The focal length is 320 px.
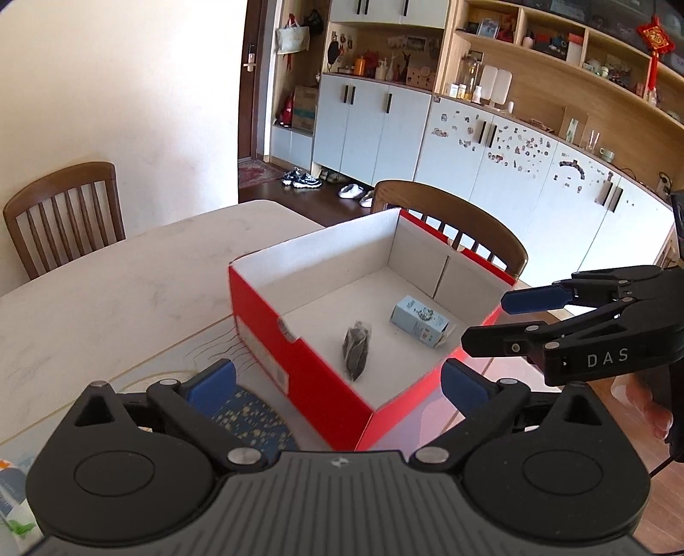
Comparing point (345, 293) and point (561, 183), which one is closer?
point (345, 293)

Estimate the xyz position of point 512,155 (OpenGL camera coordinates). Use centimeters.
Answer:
(100.2, 74.3, -154.1)

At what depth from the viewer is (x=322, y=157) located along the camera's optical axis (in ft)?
8.46

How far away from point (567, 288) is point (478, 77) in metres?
2.16

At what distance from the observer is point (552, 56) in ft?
3.74

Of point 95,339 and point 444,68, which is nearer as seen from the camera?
point 95,339

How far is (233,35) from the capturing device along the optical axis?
915 mm

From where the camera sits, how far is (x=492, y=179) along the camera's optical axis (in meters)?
1.70

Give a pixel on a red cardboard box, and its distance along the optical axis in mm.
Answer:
(308, 377), 262 mm

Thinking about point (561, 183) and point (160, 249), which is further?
point (561, 183)

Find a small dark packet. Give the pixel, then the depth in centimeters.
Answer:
(355, 350), 34.5 centimeters

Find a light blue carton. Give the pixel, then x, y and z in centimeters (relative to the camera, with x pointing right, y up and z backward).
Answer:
(421, 320), at (10.6, -4.5, -39.8)

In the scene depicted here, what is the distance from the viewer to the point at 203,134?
3.634 feet

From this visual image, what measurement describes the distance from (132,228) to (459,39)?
2136 millimetres

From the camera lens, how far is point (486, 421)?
0.230ft

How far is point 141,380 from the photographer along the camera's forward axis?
306 millimetres

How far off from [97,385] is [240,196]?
101.21 inches

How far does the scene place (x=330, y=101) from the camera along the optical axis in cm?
226.1

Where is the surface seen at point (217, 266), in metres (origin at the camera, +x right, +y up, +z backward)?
(-0.193, 0.029, -0.485)

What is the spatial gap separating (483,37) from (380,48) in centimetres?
98.3
